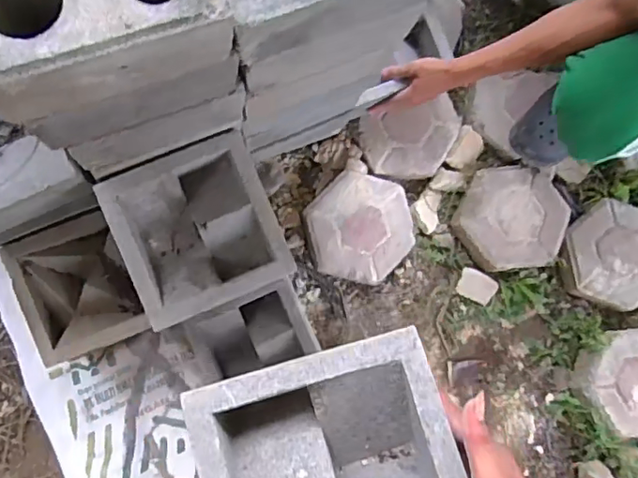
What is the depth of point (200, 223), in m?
0.714
